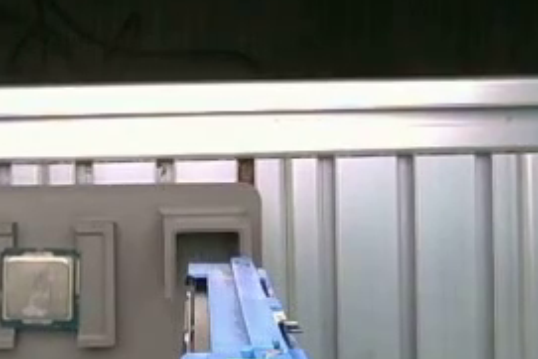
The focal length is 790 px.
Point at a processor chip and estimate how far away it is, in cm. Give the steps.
Position in the image: (36, 276)
Endpoints: (38, 250), (38, 326)
Apparent span = 326 - 250 = 76 px
Physical span ~ 3.5 cm
Distance = focal length * physical span / apparent span = 790 * 3.5 / 76 = 36.4 cm
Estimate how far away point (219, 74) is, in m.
1.24
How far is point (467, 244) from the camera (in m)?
0.40
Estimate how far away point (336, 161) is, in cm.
39.3
